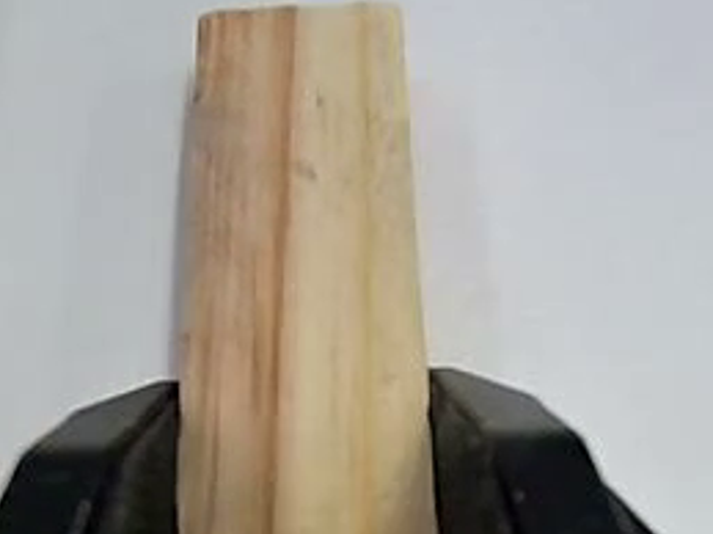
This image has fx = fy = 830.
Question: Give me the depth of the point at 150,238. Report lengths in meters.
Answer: 0.115 meters

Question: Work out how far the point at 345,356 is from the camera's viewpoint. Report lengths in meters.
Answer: 0.093 meters

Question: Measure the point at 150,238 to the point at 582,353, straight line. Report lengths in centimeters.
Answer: 6.1 centimeters

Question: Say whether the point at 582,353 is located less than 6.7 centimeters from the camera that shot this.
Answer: No

